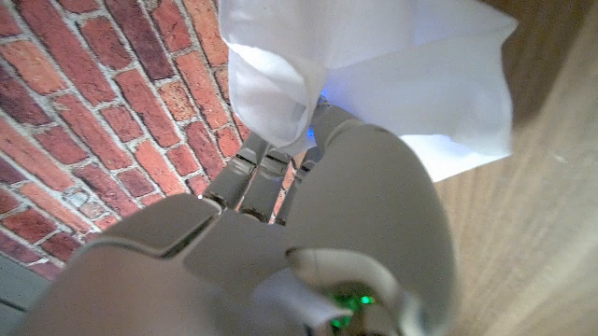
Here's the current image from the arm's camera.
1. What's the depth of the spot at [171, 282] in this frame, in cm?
Approximately 4.6cm.
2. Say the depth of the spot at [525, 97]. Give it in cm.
Approximately 10.6cm.
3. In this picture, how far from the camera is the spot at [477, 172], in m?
Approximately 0.145m.
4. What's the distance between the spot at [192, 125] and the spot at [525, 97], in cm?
Approximately 62.6cm.
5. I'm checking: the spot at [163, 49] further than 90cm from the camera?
No.
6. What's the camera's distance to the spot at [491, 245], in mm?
Approximately 159mm.
